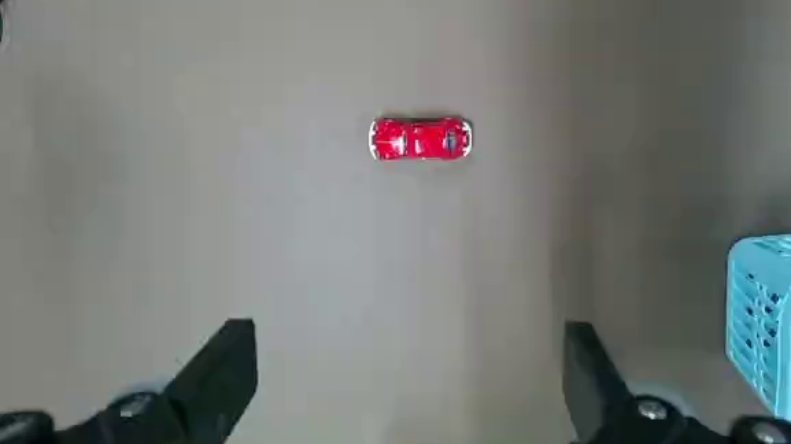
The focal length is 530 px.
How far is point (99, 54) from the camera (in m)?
0.611
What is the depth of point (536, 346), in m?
0.673
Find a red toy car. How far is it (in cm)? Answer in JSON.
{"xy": [443, 137], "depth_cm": 60.1}
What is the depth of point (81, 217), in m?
0.643
